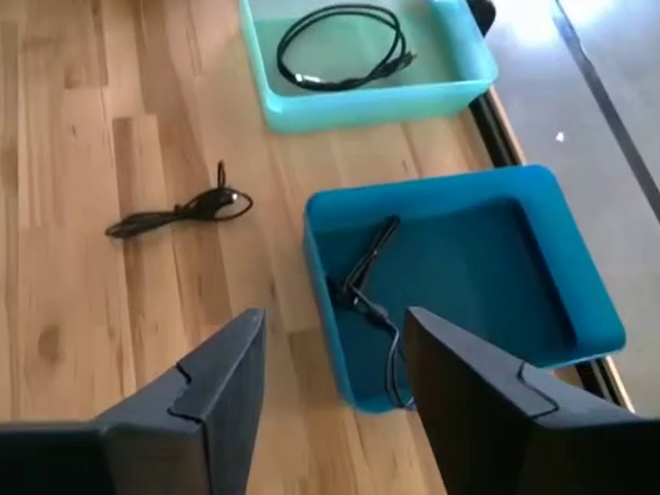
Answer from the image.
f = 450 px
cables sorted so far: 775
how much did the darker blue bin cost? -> can't tell from the photo
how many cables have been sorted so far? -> 775 cables
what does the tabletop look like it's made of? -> it looks like it's made of wood.
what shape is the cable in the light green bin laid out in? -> a rough loop
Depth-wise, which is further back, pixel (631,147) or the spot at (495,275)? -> Pixel (631,147).
